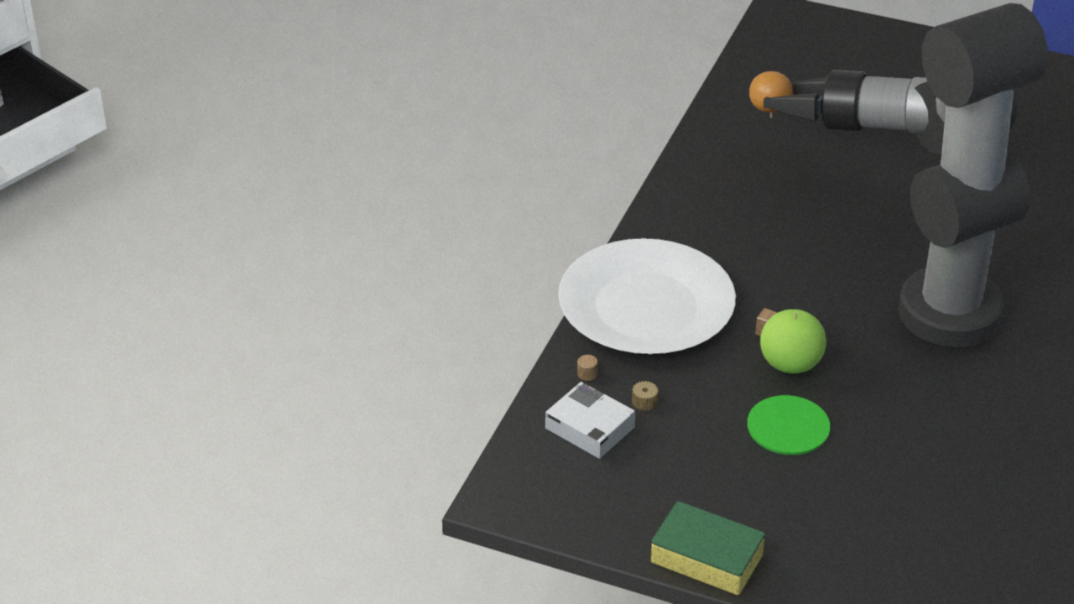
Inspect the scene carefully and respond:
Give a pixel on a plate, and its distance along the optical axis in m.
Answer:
(647, 295), 2.711 m

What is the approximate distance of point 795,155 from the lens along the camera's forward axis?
295.4 centimetres

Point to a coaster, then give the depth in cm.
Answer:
[789,424], 252.3 cm

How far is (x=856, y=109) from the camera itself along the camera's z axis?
9.341 feet

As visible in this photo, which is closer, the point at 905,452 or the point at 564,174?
the point at 905,452

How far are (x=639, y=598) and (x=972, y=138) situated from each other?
3.240 ft

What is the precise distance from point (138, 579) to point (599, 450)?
989mm

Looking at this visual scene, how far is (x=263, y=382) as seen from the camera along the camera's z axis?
11.406ft

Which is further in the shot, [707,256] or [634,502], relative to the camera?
[707,256]

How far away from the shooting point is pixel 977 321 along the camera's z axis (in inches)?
103.27

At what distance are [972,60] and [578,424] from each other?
2.091 feet

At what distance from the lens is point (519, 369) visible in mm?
3501

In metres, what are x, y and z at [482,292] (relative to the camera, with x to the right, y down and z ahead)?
(-0.097, -0.017, 3.657)

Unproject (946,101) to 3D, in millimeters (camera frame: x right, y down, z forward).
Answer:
(490, -239, 2440)

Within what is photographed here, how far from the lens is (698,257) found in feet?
9.008

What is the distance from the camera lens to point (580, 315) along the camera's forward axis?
104.89 inches

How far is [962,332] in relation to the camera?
2616 millimetres

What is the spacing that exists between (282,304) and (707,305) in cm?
116.2

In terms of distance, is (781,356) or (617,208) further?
(617,208)
